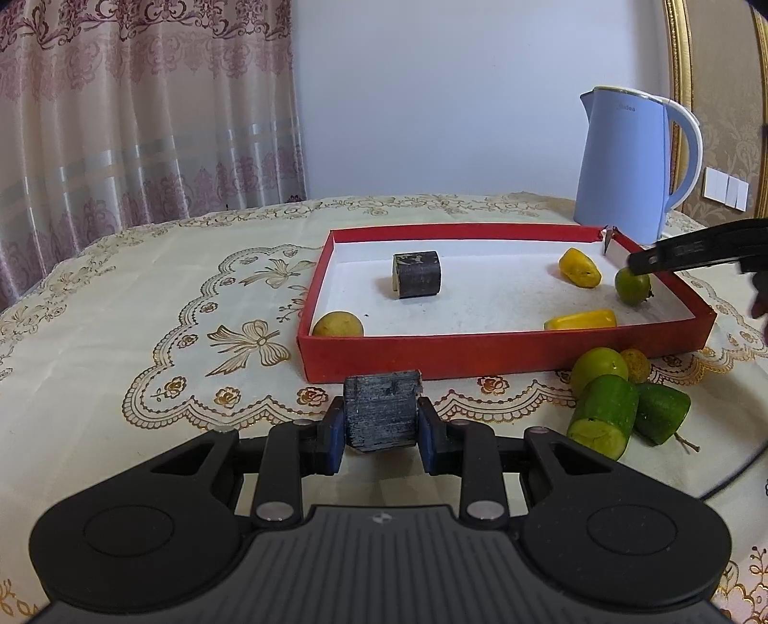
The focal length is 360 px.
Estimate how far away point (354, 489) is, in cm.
15.0
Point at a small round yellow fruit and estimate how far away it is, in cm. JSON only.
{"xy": [337, 324], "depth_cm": 21.6}
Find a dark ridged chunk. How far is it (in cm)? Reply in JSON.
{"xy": [382, 411], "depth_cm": 13.7}
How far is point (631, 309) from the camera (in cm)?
26.6
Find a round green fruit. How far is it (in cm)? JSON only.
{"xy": [598, 367], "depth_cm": 16.9}
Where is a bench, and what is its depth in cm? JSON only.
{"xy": [144, 307], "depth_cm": 30.3}
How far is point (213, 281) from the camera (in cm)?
34.6
